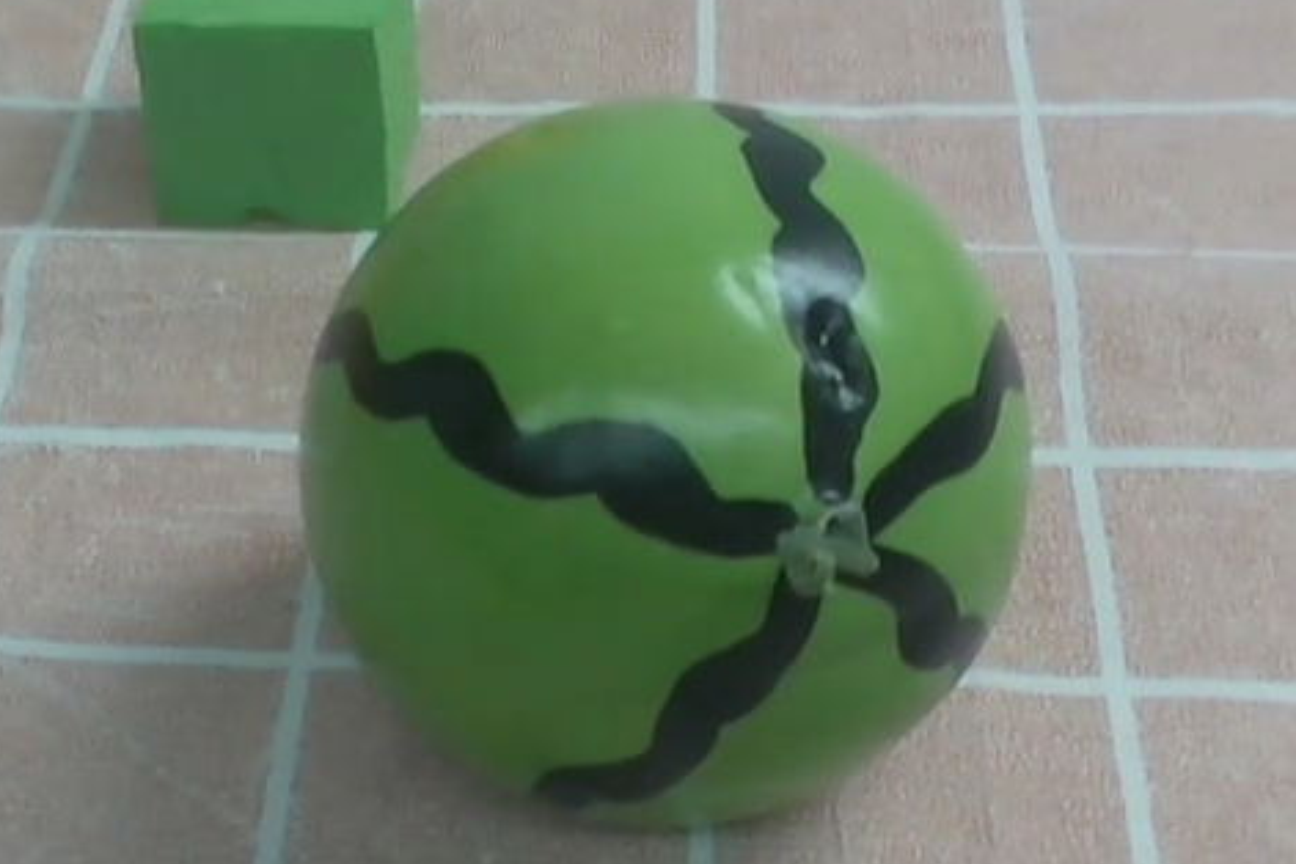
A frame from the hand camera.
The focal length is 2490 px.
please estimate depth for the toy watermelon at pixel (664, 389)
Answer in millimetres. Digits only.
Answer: 231
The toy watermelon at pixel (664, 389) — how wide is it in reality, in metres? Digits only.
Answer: 0.07
